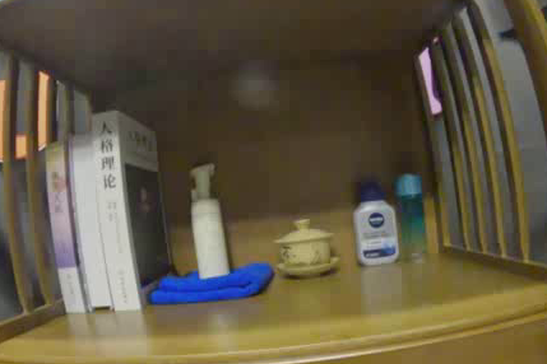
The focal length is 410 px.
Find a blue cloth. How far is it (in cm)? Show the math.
Pixel: (180, 290)
Opposite edges: (151, 295), (272, 276)
Size in the image = √((272 - 151)² + (295 - 276)²) = 122 px
Physical size ≈ 16.4 cm
Distance from the camera = focal length × physical size / size in the image = 410 × 16.4 / 122 = 55.1 cm
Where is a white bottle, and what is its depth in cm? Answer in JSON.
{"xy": [203, 211], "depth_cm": 61.0}
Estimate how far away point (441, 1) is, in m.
0.44
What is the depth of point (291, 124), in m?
0.67
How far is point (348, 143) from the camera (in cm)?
66.7
